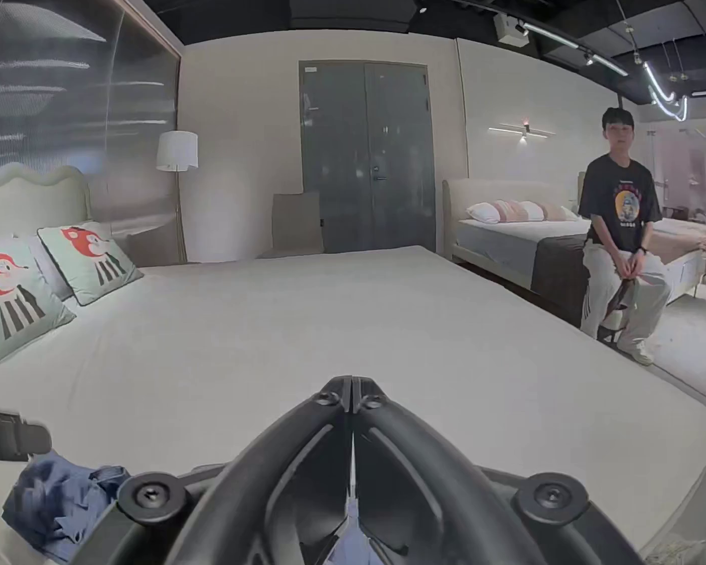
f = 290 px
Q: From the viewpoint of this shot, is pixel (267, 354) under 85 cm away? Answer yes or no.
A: Yes.
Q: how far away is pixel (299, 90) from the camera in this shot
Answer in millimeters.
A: 2524
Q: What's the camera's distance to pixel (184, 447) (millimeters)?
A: 300
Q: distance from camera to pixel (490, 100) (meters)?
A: 2.757
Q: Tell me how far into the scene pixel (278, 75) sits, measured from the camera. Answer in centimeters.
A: 244.2
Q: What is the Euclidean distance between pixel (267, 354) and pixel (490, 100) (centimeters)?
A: 371.5
